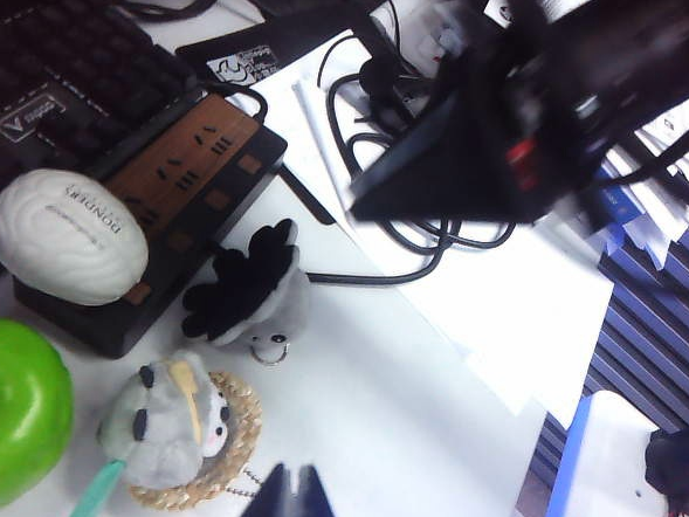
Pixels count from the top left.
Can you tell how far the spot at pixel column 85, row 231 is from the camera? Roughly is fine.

Roughly 10 inches from the viewpoint.

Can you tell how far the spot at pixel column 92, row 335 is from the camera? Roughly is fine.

Roughly 11 inches from the viewpoint.

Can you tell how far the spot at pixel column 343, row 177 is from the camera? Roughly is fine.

Roughly 19 inches from the viewpoint.

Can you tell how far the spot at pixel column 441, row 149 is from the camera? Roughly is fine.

Roughly 9 inches from the viewpoint.

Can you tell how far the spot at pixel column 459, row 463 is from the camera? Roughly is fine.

Roughly 14 inches from the viewpoint.

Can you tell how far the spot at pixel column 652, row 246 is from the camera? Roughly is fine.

Roughly 22 inches from the viewpoint.

